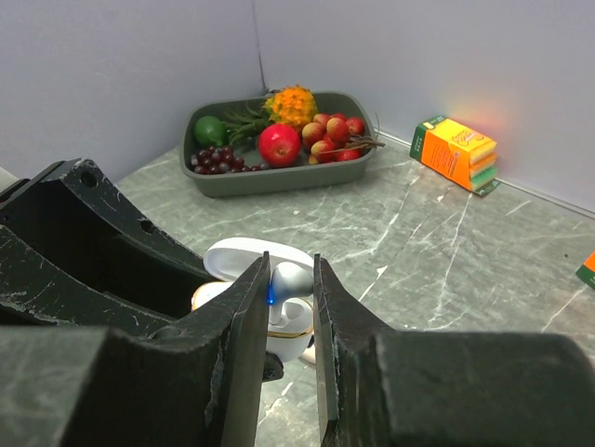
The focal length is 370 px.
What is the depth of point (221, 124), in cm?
72.2
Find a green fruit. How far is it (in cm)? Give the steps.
Pixel: (209, 129)
Edges: (194, 131), (226, 131)
Apparent size = 226 - 194 = 32 px
Actual size ≈ 6.2 cm
Distance = focal length × actual size / apparent size = 370 × 6.2 / 32 = 71.7 cm
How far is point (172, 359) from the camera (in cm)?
4.3
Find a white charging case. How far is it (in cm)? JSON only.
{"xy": [232, 255], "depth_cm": 16.2}
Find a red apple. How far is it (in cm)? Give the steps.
Pixel: (280, 144)
Edges: (258, 145), (300, 145)
Apparent size = 300 - 258 = 42 px
Actual size ≈ 7.6 cm
Distance = focal length × actual size / apparent size = 370 × 7.6 / 42 = 67.0 cm
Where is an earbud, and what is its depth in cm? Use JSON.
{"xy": [292, 281], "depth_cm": 14.5}
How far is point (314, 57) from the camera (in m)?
0.803
